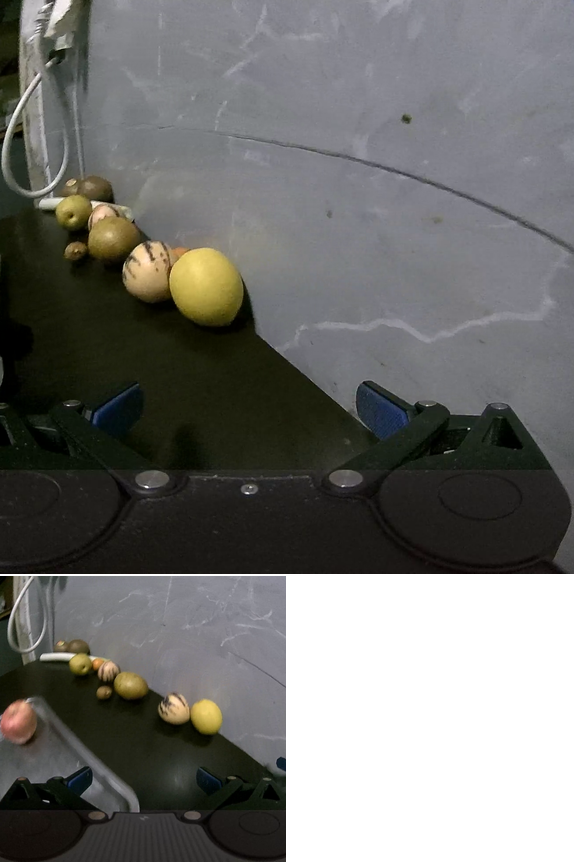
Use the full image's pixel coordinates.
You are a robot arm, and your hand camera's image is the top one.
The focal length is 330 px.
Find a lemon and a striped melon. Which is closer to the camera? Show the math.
Lemon: at (207, 287), depth ~ 21.5 cm
Striped melon: at (147, 272), depth ~ 23.9 cm
Depths: 21.5 < 23.9
Answer: lemon
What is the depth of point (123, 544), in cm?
3.6
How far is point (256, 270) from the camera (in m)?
0.234
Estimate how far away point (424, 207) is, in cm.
11.9
